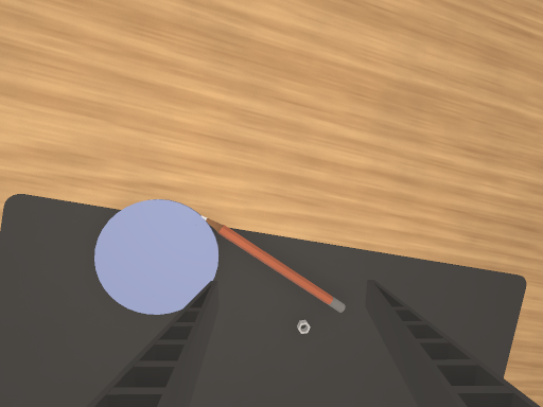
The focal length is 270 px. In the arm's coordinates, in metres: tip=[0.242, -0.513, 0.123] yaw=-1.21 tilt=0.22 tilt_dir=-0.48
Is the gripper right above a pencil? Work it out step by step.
Pencil: at (276, 265)
Spot straight below the gripper: (268, 252)
Error right in the image ≈ 0.005 m
Error up in the image ≈ -0.009 m
Image right, in the arm's axes = (cos(yaw), sin(yaw)) = (cos(-1.21), sin(-1.21)) = (0.353, -0.936)
Image up, in the arm's axes = (-sin(yaw), cos(yaw)) = (0.936, 0.353)
Move = error right × image right + error up × image up = 0.005 × (0.353, -0.936) + (-0.009) × (0.936, 0.353) = (-0.007, -0.008) m
New position = tip + move = (0.242, -0.513) + (-0.007, -0.008) = (0.235, -0.521) m
Length of the move = √((-0.007)² + (-0.008)²) = 0.011 m
Lined up (within 0.02 m)? 0.011 < 0.02, so yes
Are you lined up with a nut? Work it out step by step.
Nut: at (303, 330)
Spot straight below the gripper: (268, 252)
Error right in the image ≈ 0.030 m
Error up in the image ≈ -0.071 m
Image right, in the arm's axes = (cos(yaw), sin(yaw)) = (cos(-1.21), sin(-1.21)) = (0.353, -0.936)
Image up, in the arm's axes = (-sin(yaw), cos(yaw)) = (0.936, 0.353)
Move = error right × image right + error up × image up = 0.030 × (0.353, -0.936) + (-0.071) × (0.936, 0.353) = (-0.056, -0.053) m
New position = tip + move = (0.242, -0.513) + (-0.056, -0.053) = (0.186, -0.566) m
Length of the move = √((-0.056)² + (-0.053)²) = 0.077 m
Lined up (within 0.02 m)? 0.077 ≥ 0.02, so no
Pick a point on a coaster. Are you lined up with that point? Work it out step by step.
Coaster: at (156, 255)
Spot straight below the gripper: (268, 252)
Error right in the image ≈ -0.090 m
Error up in the image ≈ 0.003 m
Image right, in the arm's axes = (cos(yaw), sin(yaw)) = (cos(-1.21), sin(-1.21)) = (0.353, -0.936)
Image up, in the arm's axes = (-sin(yaw), cos(yaw)) = (0.936, 0.353)
Move = error right × image right + error up × image up = -0.090 × (0.353, -0.936) + 0.003 × (0.936, 0.353) = (-0.029, 0.085) m
New position = tip + move = (0.242, -0.513) + (-0.029, 0.085) = (0.213, -0.428) m
Length of the move = √((-0.029)² + 0.085²) = 0.090 m
Lined up (within 0.02 m)? 0.090 ≥ 0.02, so no
